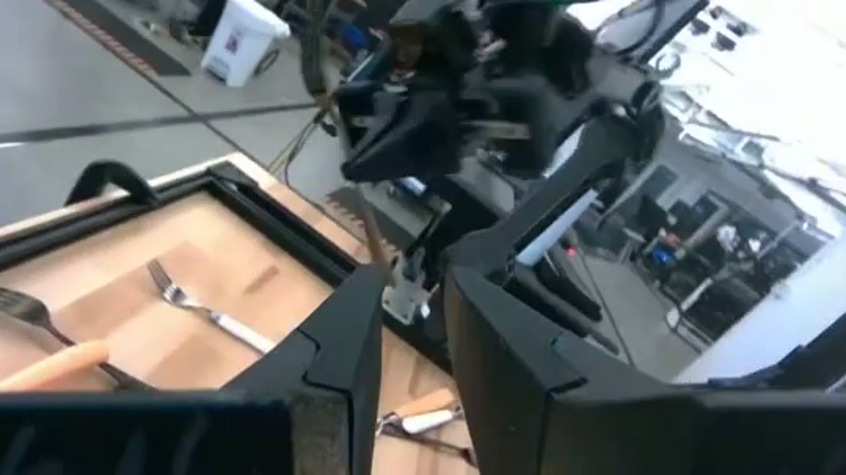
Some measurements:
Prompt: To tap the white-handled fork at (173,295) on the edge nearest to the gripper, which edge should the gripper aim for, left or right as seen by the camera?
Response: Right

Prompt: Which side of the gripper, from the camera's view, would an incorrect description put the white-handled fork at (173,295) on, right or left?
Response: Right

Prompt: Swinging the camera right or left would put the black fork at (24,308) farther from the centre of view. Which is it?
Response: Right

